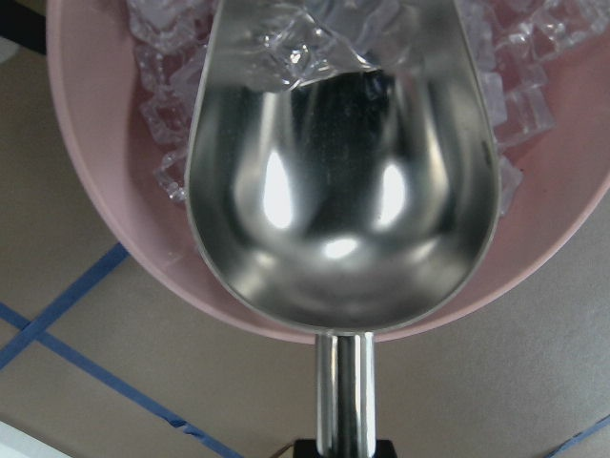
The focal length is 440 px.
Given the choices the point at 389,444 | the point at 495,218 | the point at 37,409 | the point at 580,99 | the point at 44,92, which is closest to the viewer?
the point at 389,444

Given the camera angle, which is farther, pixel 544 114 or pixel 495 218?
pixel 544 114

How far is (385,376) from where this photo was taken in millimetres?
334

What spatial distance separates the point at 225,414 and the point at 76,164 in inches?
9.78

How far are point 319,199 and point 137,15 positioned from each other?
0.092 m

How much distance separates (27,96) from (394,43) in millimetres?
182

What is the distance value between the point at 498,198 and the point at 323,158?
6.0 centimetres

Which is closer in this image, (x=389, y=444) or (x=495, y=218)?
(x=389, y=444)

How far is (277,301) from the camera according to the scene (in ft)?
0.457

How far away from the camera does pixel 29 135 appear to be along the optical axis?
22.7 cm

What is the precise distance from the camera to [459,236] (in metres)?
0.143

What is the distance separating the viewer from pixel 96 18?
0.139 m

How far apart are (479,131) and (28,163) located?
0.223 m

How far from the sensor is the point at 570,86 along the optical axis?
0.182 meters

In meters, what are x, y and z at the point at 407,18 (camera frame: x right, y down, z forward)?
(0.035, -0.072, 0.153)

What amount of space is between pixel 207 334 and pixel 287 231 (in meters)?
0.172

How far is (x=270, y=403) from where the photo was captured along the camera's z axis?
0.332 metres

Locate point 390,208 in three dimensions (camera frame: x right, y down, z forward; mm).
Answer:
(29, -6, 150)

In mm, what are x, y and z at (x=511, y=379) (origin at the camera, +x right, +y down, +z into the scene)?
(164, 121, 352)

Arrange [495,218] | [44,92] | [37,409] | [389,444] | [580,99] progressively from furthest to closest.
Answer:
[37,409] → [44,92] → [580,99] → [495,218] → [389,444]

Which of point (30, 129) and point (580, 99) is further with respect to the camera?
point (30, 129)

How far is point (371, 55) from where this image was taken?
0.156 m

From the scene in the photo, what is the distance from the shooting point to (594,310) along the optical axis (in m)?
0.330
